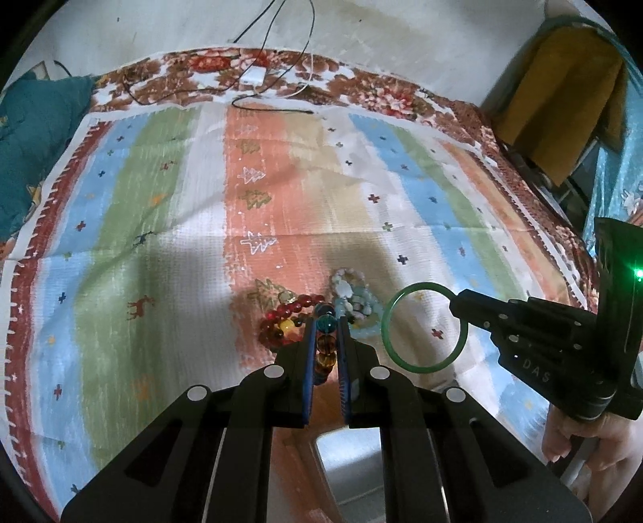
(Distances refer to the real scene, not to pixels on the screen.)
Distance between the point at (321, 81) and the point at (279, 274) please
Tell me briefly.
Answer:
Approximately 26.9 in.
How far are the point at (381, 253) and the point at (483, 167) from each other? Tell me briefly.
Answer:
Just about 29.1 in.
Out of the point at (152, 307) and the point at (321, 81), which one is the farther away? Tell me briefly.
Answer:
The point at (321, 81) lies farther out.
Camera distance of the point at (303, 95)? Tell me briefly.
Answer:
Approximately 22.0 in.
